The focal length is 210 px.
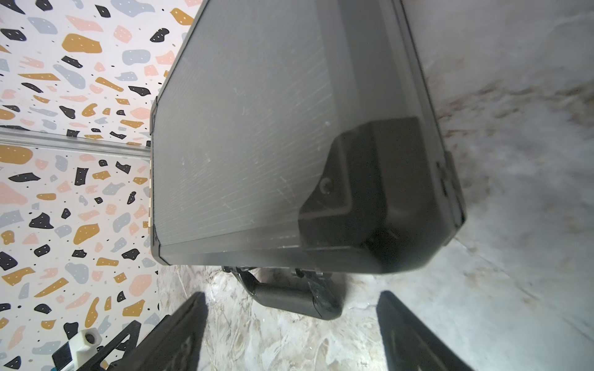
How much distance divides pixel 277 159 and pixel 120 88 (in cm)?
60.3

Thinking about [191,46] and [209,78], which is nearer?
[209,78]

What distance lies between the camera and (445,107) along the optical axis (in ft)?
0.45

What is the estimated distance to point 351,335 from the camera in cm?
17.9

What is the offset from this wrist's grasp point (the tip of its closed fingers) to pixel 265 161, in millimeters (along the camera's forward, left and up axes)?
(17, 15, 62)

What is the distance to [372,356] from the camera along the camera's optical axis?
16.5 centimetres

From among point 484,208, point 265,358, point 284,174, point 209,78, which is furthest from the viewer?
point 265,358

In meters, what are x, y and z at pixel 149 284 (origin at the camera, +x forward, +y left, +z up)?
(0.673, 0.463, -0.303)

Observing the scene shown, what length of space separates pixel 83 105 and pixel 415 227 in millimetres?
754

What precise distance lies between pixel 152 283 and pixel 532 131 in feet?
2.88

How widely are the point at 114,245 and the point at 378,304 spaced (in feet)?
2.67

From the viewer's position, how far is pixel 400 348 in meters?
0.08

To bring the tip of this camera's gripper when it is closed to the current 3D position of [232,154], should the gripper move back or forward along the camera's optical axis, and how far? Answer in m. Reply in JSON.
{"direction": "forward", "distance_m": 0.042}

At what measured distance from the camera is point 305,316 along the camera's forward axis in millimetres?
215

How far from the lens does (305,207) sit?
0.09m

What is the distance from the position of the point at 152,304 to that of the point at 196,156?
72.0cm

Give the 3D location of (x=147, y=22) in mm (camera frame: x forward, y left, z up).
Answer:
(380, 266, 276)

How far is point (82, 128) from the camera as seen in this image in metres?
0.60

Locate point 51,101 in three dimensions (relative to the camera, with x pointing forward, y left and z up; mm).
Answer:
(492, 570, 183)

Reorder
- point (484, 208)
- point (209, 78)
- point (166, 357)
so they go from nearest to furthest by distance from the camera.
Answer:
point (166, 357), point (484, 208), point (209, 78)

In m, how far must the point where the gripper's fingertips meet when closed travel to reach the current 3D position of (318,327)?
0.14

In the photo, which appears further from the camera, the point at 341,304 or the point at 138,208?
the point at 138,208

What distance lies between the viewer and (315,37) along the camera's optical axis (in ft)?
0.29

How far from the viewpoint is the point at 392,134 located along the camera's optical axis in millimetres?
70

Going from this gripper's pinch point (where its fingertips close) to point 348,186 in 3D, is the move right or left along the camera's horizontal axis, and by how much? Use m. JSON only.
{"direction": "right", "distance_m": 0.019}

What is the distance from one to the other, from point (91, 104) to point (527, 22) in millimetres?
763
